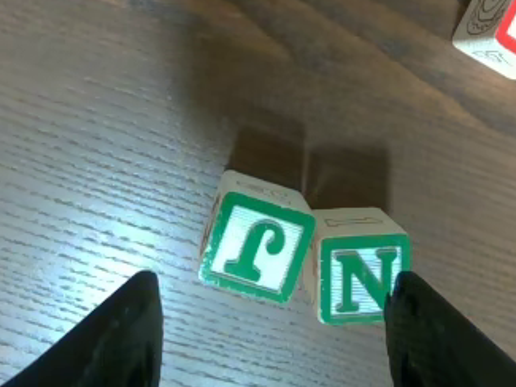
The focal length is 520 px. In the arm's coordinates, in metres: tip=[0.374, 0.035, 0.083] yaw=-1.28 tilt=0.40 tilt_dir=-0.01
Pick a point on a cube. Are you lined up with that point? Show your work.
Cube: at (258, 235)
Going straight down, the gripper lands at: (241, 216)
Offset right in the image ≈ 0.005 m
Offset up in the image ≈ -0.006 m
Image right, in the arm's axes = (cos(yaw), sin(yaw)) = (cos(-1.28), sin(-1.28)) = (0.287, -0.958)
Image up, in the arm's axes = (-sin(yaw), cos(yaw)) = (0.958, 0.287)
Move = offset right · image right + offset up · image up = 0.005 · (0.287, -0.958) + (-0.006) · (0.958, 0.287) = (-0.004, -0.007) m
Target = tip + move = (0.374, 0.035) + (-0.004, -0.007) = (0.370, 0.028) m
Distance to move = √((-0.004)² + (-0.007)²) = 0.008 m
Lined up (within 0.02 m)? 0.008 < 0.02, so yes
